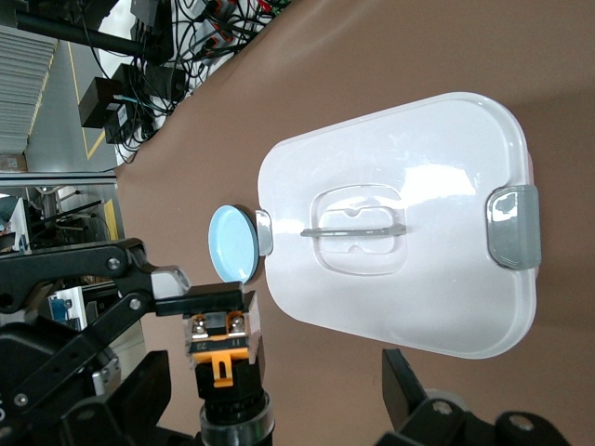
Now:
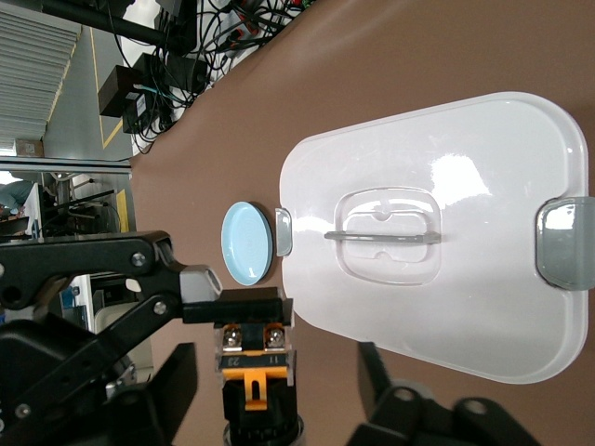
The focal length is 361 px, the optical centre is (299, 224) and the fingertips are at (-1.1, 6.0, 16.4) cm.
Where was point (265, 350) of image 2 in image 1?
[229, 335]
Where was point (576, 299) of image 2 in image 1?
[524, 277]
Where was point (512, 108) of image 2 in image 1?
[459, 107]
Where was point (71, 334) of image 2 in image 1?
[59, 332]
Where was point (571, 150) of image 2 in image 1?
[511, 144]
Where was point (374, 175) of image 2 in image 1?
[343, 174]
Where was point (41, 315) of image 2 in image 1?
[32, 317]
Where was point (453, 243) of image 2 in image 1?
[416, 234]
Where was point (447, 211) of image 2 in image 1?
[410, 204]
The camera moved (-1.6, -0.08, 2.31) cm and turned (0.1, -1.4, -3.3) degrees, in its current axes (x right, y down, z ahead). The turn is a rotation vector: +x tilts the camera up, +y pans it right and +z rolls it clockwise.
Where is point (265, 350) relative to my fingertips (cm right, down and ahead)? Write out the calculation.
In image 1: (229, 335)
Lens distortion: small
With the camera's turn undone = (229, 335) rotated by (-0.1, 1.4, 3.3) degrees = (232, 331)
Shift in x = 232 - 265 = -33 px
Pixels from centre = 232 - 299 = -67 px
Depth = (focal length * move right - pixels from centre * move ahead) / shift = (361 * (-1.6) - (-67) * 2.31) / (-33) = (-577.6 - (-154.77)) / (-33) = -422.83 / (-33) = 12.8 cm
Right of the camera = (x - centre x) * depth / focal length = (265 - 299) * 12.8 / 361 = -1.2 cm
Down from the camera = (y - centre y) * depth / focal length = (350 - 224) * 12.8 / 361 = 4.5 cm
From the fingertips = (right, down, depth) - fingertips = (-1.2, 4.5, 12.8) - (-1.1, 6.0, 16.4) = (-0.1, -1.5, -3.6) cm
If I closed now, would that point be between the fingertips? no
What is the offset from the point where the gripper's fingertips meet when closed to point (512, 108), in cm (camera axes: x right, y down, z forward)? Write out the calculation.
In image 1: (459, 107)
Lens distortion: small
With the camera's turn undone = (459, 107) rotated by (-0.1, 1.4, 3.3) degrees = (476, 116)
Shift in x = 476 - 512 = -36 px
Pixels from centre = 476 - 299 = 177 px
Depth = (focal length * move right - pixels from centre * move ahead) / shift = (361 * (-1.6) - 177 * 2.31) / (-36) = (-577.6 - 408.87) / (-36) = -986.47 / (-36) = 27.4 cm
Right of the camera ≈ 16.4 cm
Down from the camera ≈ -8.9 cm
From the fingertips = (right, down, depth) - fingertips = (16.4, -8.9, 27.4) - (-1.1, 6.0, 16.4) = (17.5, -14.9, 11.0) cm
If I closed now, would that point be between the fingertips? no
